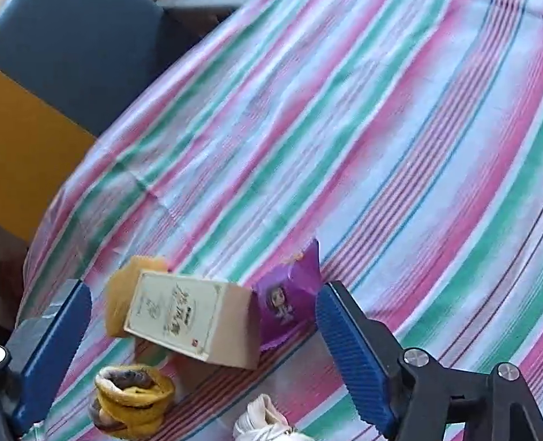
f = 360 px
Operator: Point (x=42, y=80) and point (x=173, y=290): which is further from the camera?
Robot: point (x=42, y=80)
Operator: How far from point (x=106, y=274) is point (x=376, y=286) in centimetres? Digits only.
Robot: 31.0
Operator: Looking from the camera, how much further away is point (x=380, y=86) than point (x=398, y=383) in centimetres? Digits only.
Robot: 19.4
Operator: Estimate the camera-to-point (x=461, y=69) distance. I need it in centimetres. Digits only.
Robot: 22.9
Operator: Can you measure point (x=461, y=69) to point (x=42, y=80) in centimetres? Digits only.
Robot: 88.2
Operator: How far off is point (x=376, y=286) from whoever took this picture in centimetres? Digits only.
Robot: 21.5
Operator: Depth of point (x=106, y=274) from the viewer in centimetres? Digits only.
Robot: 38.6
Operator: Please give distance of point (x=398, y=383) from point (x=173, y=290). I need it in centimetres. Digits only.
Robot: 19.2
